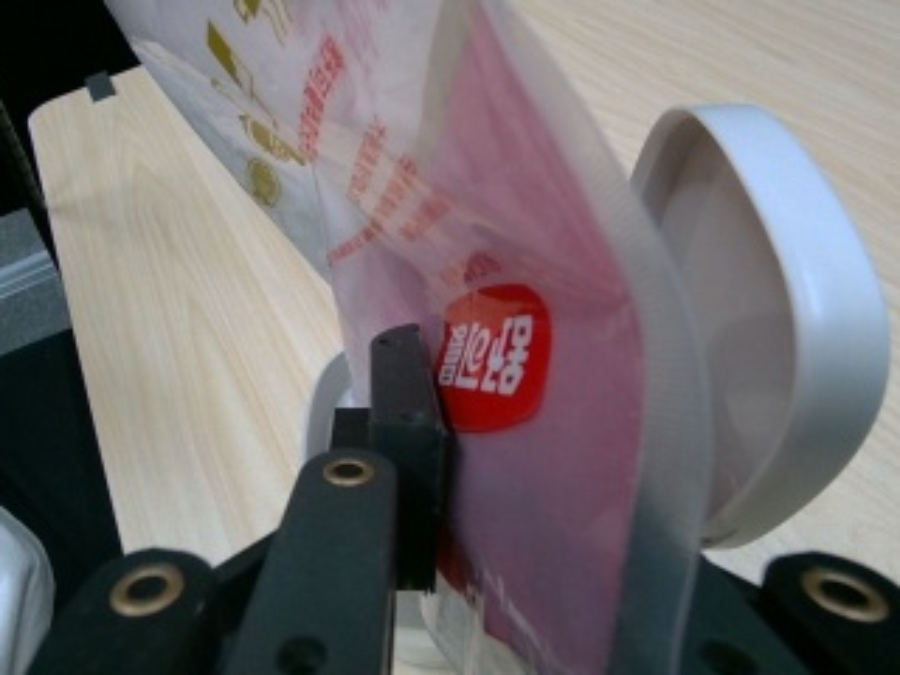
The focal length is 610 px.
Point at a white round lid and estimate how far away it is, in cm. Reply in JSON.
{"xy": [788, 299], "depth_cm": 8.2}
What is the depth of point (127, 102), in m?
0.503
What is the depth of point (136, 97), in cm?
50.7
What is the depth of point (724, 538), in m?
0.107
